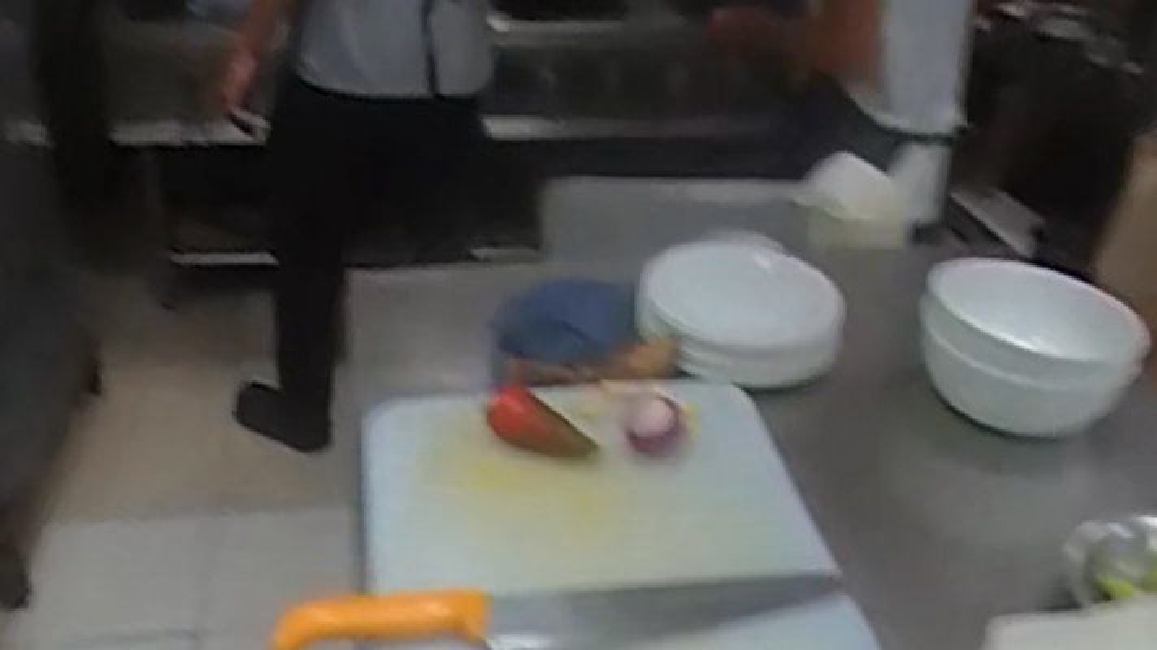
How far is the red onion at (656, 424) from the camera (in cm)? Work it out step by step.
Opposite edges: (652, 392), (652, 456)
Physical size ~ 5.3 cm
Size in pixels = 456 - 392 = 64 px
Focal length ~ 1120 px
Distance = focal length * physical size / size in pixels = 1120 * 5.3 / 64 = 92.8 cm
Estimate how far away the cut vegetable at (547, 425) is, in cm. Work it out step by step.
Opposite edges: (496, 388), (586, 457)
Physical size ~ 9.6 cm
Size in pixels = sqrt((586 - 496)**2 + (457 - 388)**2) = 113 px
Distance = focal length * physical size / size in pixels = 1120 * 9.6 / 113 = 95.2 cm
